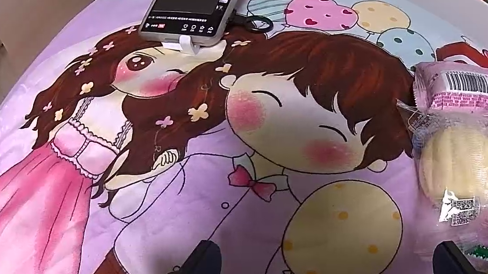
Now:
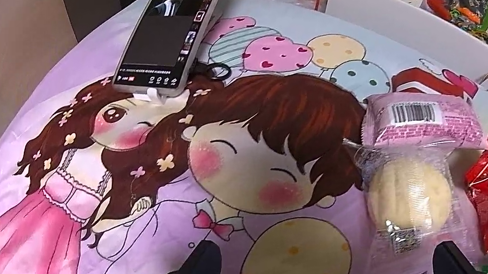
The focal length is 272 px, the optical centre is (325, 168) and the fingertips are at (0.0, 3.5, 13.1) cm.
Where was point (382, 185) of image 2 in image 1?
[438, 152]
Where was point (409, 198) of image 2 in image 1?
[468, 166]
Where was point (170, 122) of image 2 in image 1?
[205, 70]
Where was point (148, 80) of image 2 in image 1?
[181, 27]
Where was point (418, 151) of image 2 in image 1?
[476, 119]
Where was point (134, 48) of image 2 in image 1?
out of view
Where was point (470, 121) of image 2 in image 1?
out of view
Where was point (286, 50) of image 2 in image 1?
[331, 10]
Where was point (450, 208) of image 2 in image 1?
out of view
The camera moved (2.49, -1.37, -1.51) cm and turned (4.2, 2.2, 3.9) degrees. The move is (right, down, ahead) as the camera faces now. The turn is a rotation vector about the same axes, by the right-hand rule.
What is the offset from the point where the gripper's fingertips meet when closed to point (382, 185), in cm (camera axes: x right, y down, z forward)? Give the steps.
Same point in image 1: (438, 152)
Lens distortion: too large to triangulate
Depth by eye ≈ 17.0 cm
Right of the camera = (x - centre x) * depth / focal length = (382 - 325) * 17.0 / 272 = 3.6 cm
Down from the camera = (y - centre y) * depth / focal length = (185 - 168) * 17.0 / 272 = 1.1 cm
Offset = (right, down, depth) - fingertips = (3.6, 1.1, 17.0) - (0.0, 3.5, 13.1) = (3.6, -2.4, 3.9) cm
Between the fingers? no
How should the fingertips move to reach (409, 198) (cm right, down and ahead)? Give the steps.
Same point in image 1: (468, 166)
Lens distortion: too large to triangulate
Depth by eye ≈ 15.6 cm
Right of the camera ≈ 5.0 cm
Down from the camera ≈ 1.8 cm
Offset = (right, down, depth) - fingertips = (5.0, 1.8, 15.6) - (0.0, 3.5, 13.1) = (5.0, -1.7, 2.5) cm
Between the fingers? no
